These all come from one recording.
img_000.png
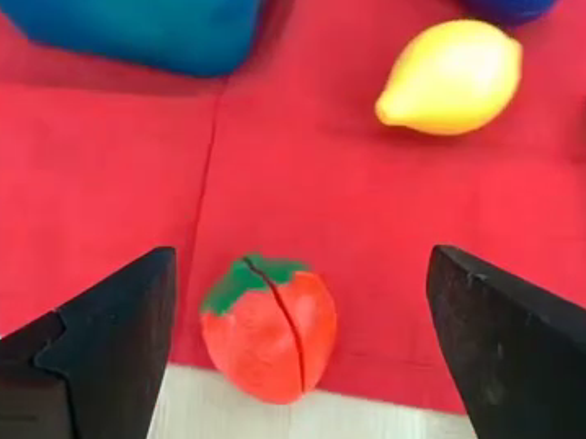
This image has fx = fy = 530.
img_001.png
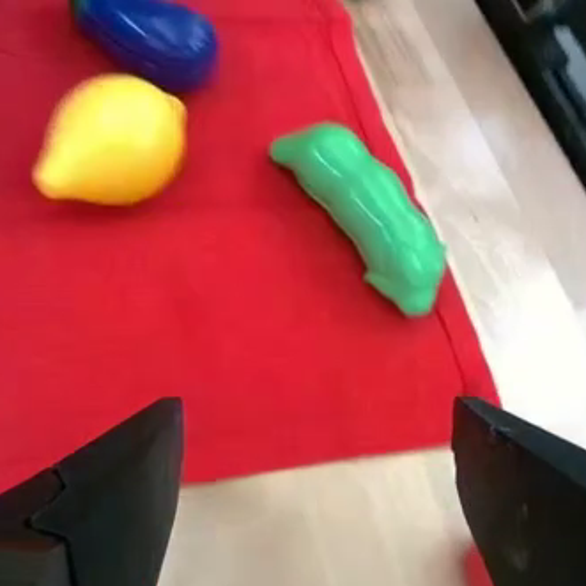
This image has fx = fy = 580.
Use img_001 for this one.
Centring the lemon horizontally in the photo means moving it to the right.
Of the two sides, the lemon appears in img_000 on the right.
